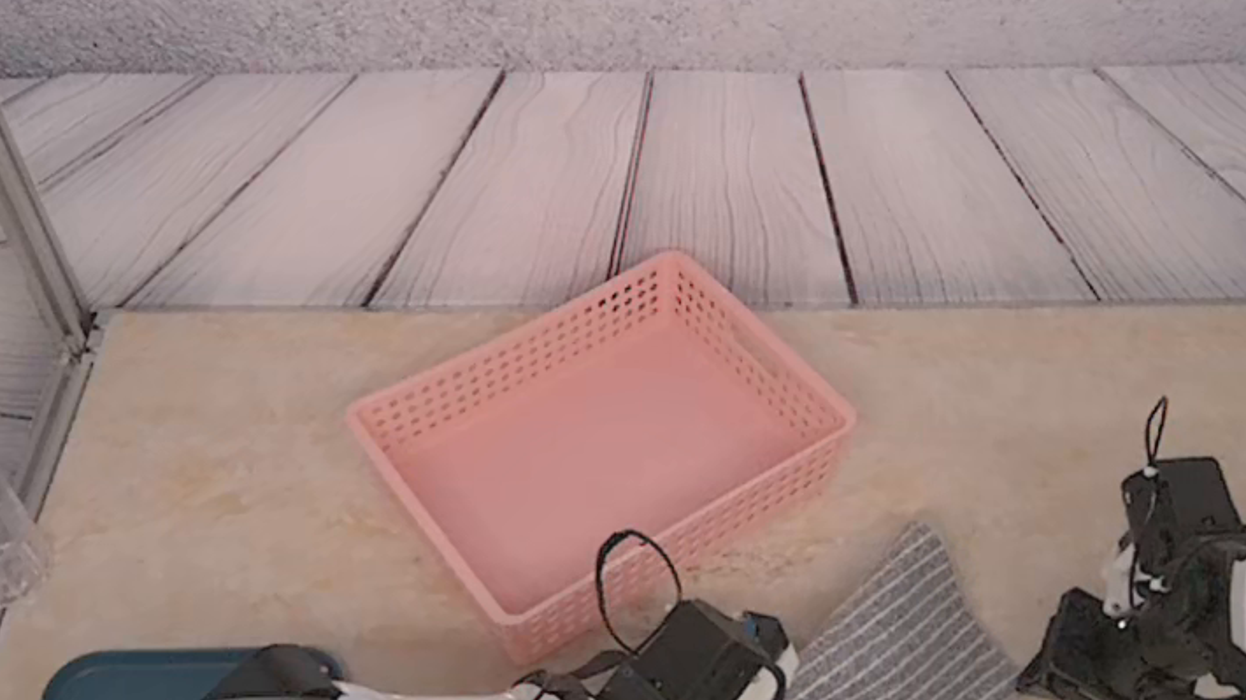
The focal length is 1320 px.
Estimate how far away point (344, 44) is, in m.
1.069
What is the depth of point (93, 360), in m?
1.216
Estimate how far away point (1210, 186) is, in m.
1.172
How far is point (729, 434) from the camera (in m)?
1.142
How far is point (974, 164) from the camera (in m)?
1.147
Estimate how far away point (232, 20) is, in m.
1.052
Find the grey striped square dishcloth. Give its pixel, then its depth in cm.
(901, 653), 93.0 cm
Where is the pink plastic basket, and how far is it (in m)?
(651, 406), 1.138 m
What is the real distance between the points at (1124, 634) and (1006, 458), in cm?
30.9
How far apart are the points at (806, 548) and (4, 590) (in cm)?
63.6
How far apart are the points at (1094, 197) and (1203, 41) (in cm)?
16.4
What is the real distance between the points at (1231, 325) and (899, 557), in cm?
48.3
